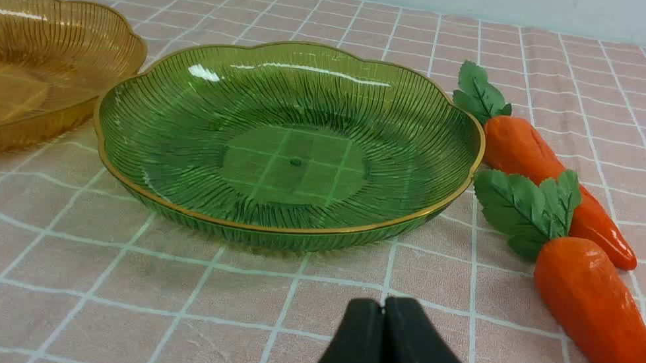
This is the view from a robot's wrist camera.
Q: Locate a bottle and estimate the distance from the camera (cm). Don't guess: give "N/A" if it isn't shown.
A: N/A
